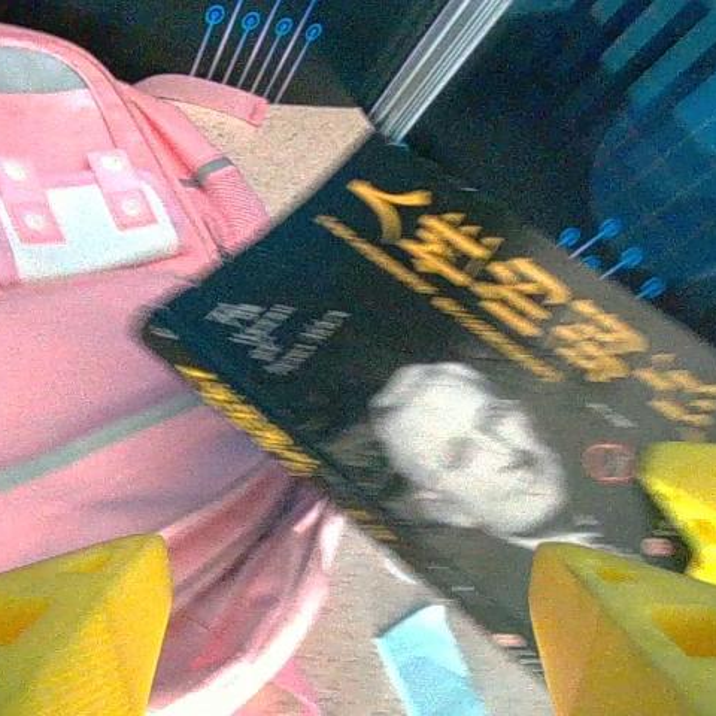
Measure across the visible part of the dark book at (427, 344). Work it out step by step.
Actual size ≈ 20.1 cm
Edge pixels: (283, 224), (687, 561)
Size in pixels = √((687 - 283)² + (561 - 224)²) = 526 px
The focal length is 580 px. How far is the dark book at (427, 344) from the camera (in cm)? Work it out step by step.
Distance = focal length · actual size / size in pixels = 580 · 20.1 / 526 = 22.2 cm
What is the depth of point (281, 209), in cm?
52.7
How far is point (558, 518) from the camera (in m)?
0.20
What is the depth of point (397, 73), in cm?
67.2
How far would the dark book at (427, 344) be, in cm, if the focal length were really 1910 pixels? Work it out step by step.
Distance = focal length · actual size / size in pixels = 1910 · 20.1 / 526 = 73.0 cm
